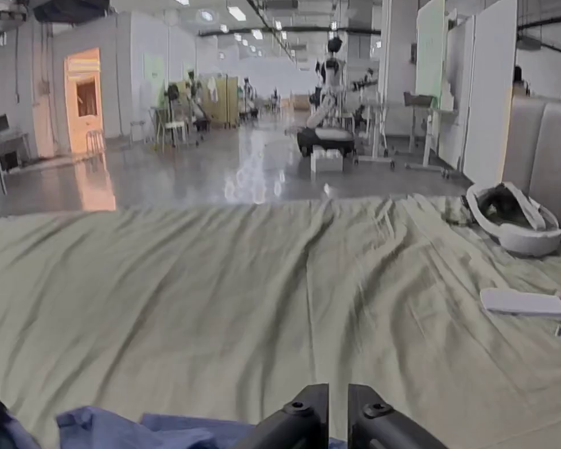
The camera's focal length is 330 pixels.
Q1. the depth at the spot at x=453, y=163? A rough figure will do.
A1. 3.3 meters

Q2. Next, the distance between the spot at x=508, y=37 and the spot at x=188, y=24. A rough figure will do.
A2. 6.6 meters

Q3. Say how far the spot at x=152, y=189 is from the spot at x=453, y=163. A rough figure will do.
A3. 3.3 meters

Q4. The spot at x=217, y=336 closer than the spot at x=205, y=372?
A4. No

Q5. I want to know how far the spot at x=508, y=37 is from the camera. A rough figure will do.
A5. 1.8 meters

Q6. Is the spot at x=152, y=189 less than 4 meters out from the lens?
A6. Yes

